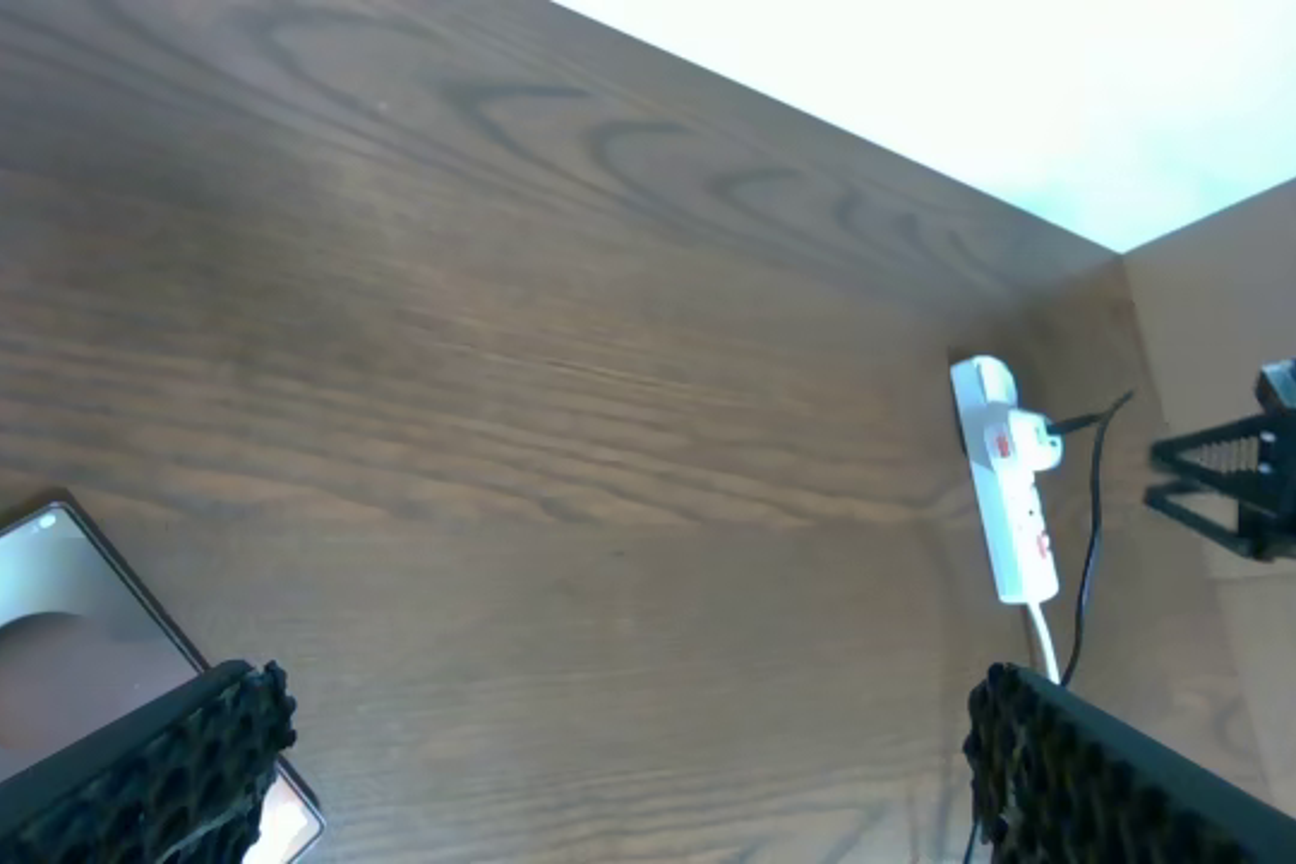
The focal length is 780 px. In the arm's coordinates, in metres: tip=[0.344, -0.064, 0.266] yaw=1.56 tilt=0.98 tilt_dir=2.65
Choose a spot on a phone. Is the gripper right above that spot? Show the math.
Phone: at (18, 646)
Where the gripper would land: (229, 722)
Gap right in the picture ≈ -0.073 m
Gap up in the picture ≈ 0.023 m
Picture right, in the arm's axes = (cos(yaw), sin(yaw)) = (cos(1.56), sin(1.56)) = (0.011, 1.000)
Picture up, in the arm's axes = (-sin(yaw), cos(yaw)) = (-1.000, 0.011)
Move = gap right × picture right + gap up × picture up = -0.073 × (0.011, 1.000) + 0.023 × (-1.000, 0.011) = (-0.024, -0.073) m
Goal = tip + move = (0.344, -0.064) + (-0.024, -0.073) = (0.320, -0.137) m
Distance to move = √((-0.024)² + (-0.073)²) = 0.077 m
Lined up (within 0.02 m)? 0.077 ≥ 0.02, so no
